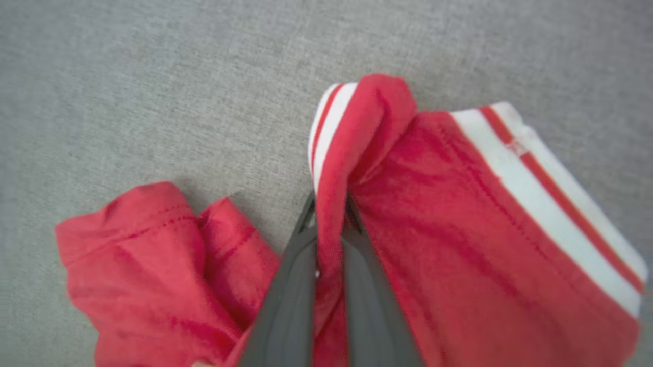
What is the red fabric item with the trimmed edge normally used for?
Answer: Being worn as clothing.
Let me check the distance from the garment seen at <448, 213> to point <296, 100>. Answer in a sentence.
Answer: The estimated distance from point <296, 100> to the garment seen at <448, 213> is 7.2 cm.
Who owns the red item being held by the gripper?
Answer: I can't tell from the photo who owns it.
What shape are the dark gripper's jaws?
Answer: They are long and narrow, tapering toward the tips.
